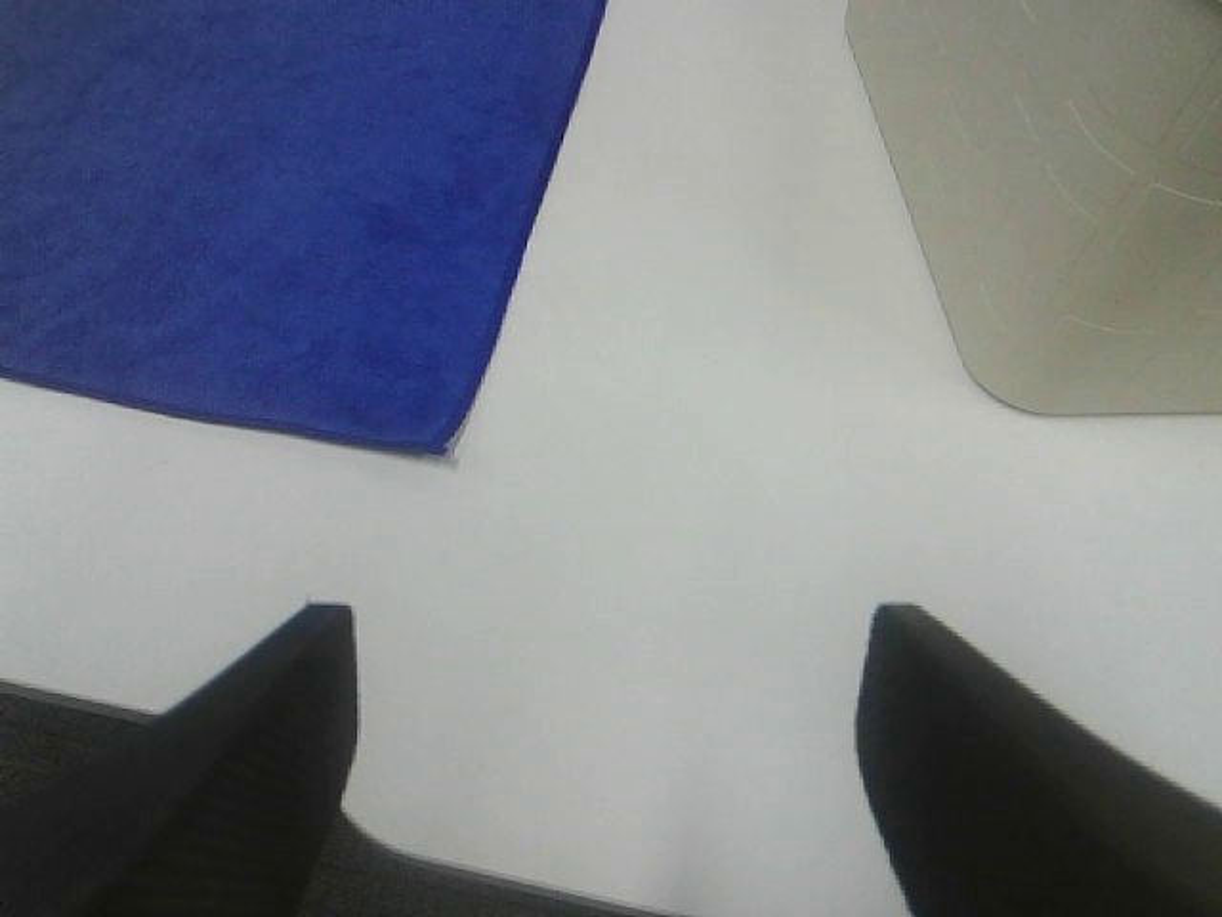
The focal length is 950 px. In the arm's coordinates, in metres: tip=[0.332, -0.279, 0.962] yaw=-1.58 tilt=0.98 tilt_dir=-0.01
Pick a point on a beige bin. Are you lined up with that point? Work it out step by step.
Beige bin: pixel (1070, 191)
Going straight down, the gripper lands: below the image
Gap right in the image ≈ 0.155 m
Gap up in the image ≈ 0.202 m
Image right, in the arm's axes = (cos(yaw), sin(yaw)) = (cos(-1.58), sin(-1.58)) = (-0.009, -1.000)
Image up, in the arm's axes = (-sin(yaw), cos(yaw)) = (1.000, -0.009)
Move = gap right · image right + gap up · image up = 0.155 · (-0.009, -1.000) + 0.202 · (1.000, -0.009) = (0.201, -0.157) m
Goal = tip + move = (0.332, -0.279) + (0.201, -0.157) = (0.533, -0.436) m
Distance to move = √(0.201² + (-0.157)²) = 0.255 m
Lined up (within 0.02 m)? 0.255 ≥ 0.02, so no
